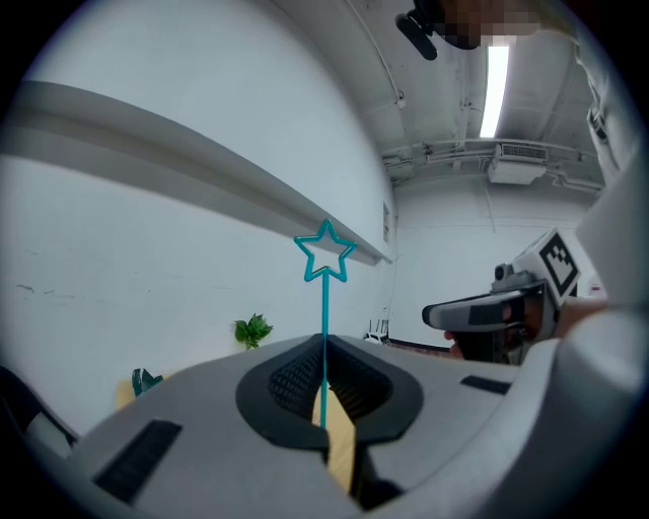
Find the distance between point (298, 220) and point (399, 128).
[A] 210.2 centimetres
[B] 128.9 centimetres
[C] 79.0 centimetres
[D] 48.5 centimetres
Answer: [A] 210.2 centimetres
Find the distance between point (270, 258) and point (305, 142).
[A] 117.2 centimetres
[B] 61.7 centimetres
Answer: [B] 61.7 centimetres
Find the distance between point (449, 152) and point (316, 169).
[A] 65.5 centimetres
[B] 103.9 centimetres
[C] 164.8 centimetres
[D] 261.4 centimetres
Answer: [D] 261.4 centimetres
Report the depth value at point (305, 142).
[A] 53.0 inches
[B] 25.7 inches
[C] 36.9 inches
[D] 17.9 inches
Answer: [B] 25.7 inches
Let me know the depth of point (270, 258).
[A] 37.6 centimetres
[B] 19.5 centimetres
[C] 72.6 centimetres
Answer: [C] 72.6 centimetres
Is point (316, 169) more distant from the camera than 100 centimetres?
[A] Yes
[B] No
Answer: [B] No
